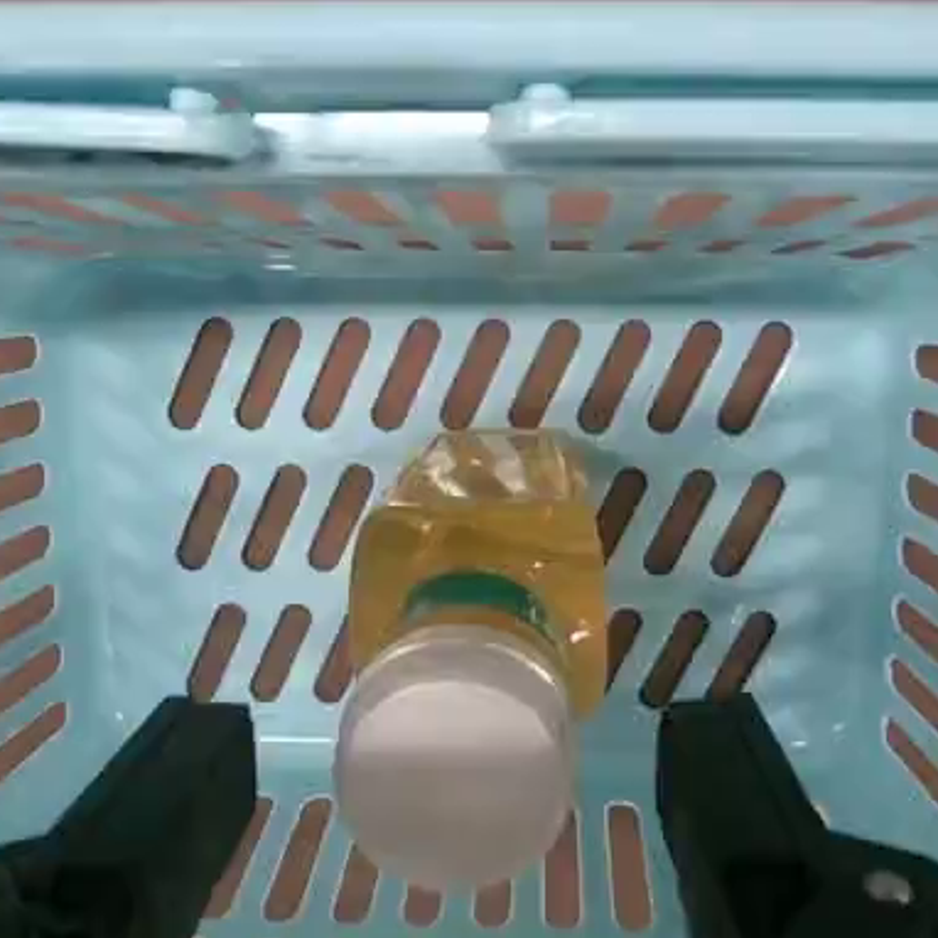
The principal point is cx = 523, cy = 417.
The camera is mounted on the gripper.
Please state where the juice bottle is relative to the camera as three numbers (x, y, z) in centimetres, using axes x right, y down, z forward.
(-0.9, 3.6, 17.3)
